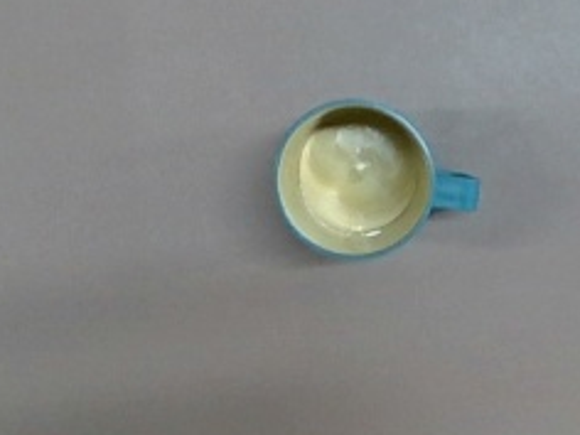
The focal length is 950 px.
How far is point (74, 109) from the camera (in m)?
0.582
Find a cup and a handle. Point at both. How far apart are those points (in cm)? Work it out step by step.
Cup: pixel (360, 183), depth ≈ 56.9 cm
Handle: pixel (453, 188), depth ≈ 55.1 cm
Offset across the image ≈ 5.4 cm
Depth offset = 56.9 − 55.1 = 1.8 cm
Distance = √(offset across the image² + depth offset²) = √(5.4² + 1.8²) = 5.7 cm
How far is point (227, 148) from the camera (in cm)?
58.2
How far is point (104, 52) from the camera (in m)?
0.578
